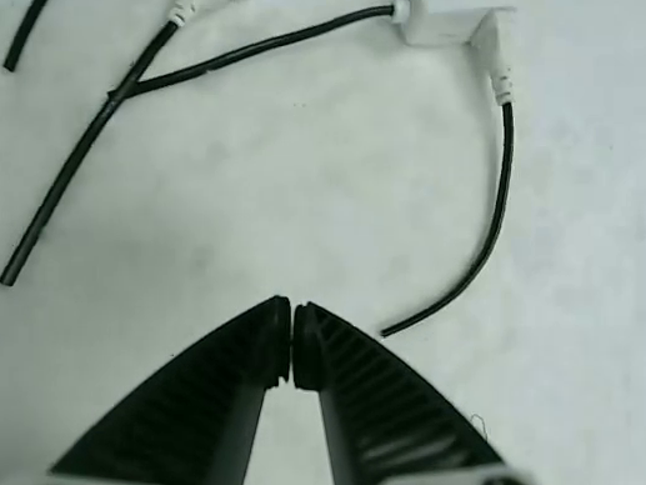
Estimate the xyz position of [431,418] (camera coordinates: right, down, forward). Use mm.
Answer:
(18, 29, 94)

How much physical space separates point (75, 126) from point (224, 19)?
3.37 inches

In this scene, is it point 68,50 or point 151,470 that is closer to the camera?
point 151,470

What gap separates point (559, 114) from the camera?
0.271m

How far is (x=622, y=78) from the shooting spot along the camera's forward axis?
0.282m

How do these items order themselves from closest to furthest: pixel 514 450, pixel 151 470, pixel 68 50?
pixel 151 470 → pixel 514 450 → pixel 68 50

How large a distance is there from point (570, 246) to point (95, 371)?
20.4cm

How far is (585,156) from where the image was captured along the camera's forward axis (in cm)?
26.5

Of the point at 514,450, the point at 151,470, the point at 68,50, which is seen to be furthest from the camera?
the point at 68,50

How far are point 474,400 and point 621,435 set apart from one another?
0.200 ft

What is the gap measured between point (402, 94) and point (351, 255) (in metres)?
0.084

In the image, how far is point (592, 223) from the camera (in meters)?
0.255

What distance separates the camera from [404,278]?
0.781 ft

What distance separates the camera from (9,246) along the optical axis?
0.227 metres

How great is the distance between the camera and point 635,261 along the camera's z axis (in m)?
0.250

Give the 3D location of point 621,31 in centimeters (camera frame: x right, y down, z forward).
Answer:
(15.4, -10.9, 29.1)

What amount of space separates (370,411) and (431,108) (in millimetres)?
198

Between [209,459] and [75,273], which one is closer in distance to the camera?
[209,459]

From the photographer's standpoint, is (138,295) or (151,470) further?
(138,295)

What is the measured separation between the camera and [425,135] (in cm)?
26.1

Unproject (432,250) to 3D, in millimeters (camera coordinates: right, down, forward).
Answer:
(48, 4, 243)

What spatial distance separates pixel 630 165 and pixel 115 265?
23.6 cm

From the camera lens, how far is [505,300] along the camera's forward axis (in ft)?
0.785
